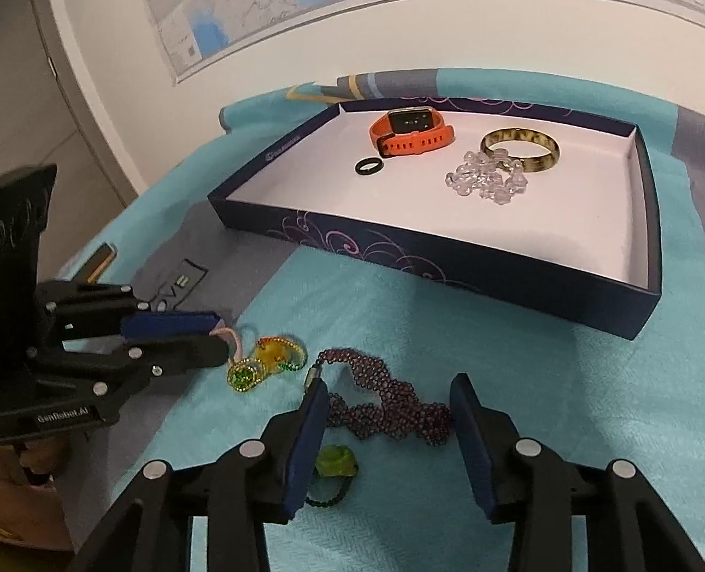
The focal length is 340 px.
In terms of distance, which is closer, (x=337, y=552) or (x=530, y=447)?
(x=530, y=447)

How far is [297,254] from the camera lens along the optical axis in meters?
0.212

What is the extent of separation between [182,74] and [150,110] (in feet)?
0.957

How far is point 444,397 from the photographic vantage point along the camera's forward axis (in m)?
0.121

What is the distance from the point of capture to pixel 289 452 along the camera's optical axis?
77 mm

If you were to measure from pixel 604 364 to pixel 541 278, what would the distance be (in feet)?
0.150

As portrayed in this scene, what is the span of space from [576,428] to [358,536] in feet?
0.290

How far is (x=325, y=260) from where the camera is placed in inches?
7.83

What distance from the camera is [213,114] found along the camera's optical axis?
24.12 inches

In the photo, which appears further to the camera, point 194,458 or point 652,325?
point 194,458

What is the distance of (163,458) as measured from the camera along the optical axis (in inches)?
5.33

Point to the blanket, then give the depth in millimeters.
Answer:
(576,417), 96 millimeters

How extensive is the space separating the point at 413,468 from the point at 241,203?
0.639 feet

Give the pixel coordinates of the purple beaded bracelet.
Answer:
(385, 406)

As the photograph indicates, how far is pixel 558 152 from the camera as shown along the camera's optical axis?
0.195 metres

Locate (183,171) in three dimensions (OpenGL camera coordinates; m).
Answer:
(-0.263, 0.178, -0.450)

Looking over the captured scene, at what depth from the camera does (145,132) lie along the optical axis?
86.9 cm

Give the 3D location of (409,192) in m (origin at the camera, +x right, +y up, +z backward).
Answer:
(0.037, 0.063, -0.218)

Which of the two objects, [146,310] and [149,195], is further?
[149,195]
